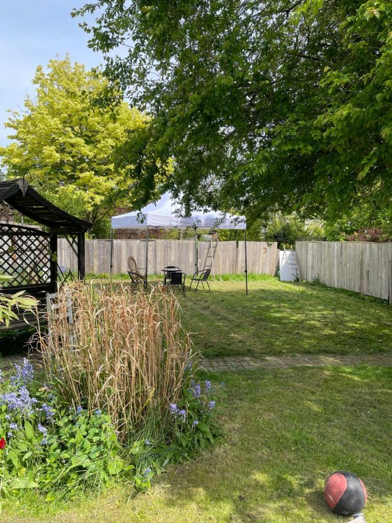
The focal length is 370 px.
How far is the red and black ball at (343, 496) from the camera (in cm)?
208.8
